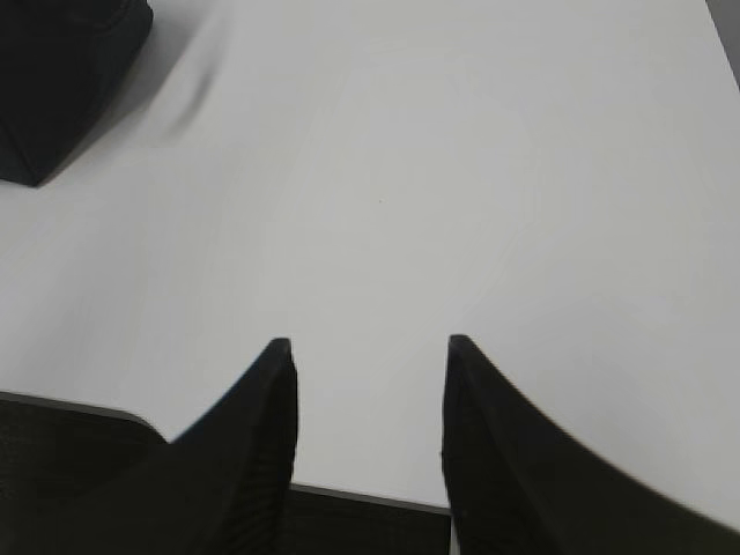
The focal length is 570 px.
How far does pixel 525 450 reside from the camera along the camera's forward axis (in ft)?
0.252

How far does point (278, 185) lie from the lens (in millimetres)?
439

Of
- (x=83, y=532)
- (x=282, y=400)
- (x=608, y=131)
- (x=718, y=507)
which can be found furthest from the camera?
(x=608, y=131)

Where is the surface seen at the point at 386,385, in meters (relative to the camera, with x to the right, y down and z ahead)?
(0.009, 0.080, 0.352)

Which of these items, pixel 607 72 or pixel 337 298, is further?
pixel 607 72

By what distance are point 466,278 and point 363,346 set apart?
3.52 inches

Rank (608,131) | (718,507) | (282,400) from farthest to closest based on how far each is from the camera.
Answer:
1. (608,131)
2. (718,507)
3. (282,400)

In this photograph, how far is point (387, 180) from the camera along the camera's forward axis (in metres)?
0.446

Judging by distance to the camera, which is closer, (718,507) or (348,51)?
(718,507)

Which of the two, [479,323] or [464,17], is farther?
[464,17]

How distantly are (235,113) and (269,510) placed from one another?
436mm

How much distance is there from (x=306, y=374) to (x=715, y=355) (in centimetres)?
26.2

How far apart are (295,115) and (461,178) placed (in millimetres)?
153

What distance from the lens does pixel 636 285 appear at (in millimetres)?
399

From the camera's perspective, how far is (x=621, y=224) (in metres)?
0.428

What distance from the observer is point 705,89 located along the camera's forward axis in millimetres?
519

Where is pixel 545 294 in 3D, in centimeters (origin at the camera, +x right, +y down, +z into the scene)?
(11.9, 2.6, 39.2)

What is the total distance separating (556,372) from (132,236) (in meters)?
0.305

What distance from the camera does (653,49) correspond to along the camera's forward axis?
21.67 inches

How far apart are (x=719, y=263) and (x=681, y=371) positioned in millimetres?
99

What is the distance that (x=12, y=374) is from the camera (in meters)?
0.349

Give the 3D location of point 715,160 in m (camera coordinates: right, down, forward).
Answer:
(0.280, -0.079, 0.468)

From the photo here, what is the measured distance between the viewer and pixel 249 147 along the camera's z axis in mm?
461
